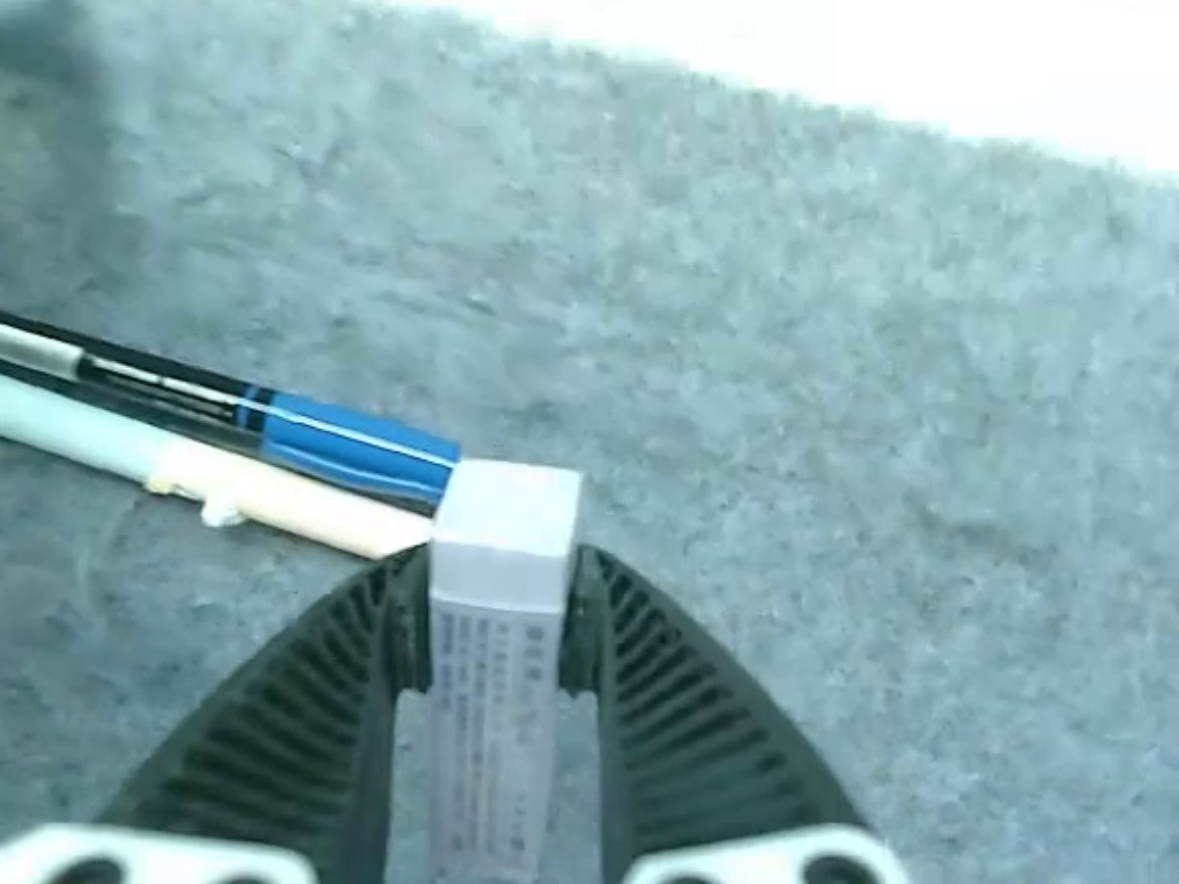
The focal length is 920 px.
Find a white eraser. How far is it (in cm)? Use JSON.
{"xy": [496, 666], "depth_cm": 11.9}
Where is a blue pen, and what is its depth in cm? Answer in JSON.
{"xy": [182, 401], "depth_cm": 19.0}
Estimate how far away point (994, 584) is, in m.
0.201
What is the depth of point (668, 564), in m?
0.202
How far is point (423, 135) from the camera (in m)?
0.193
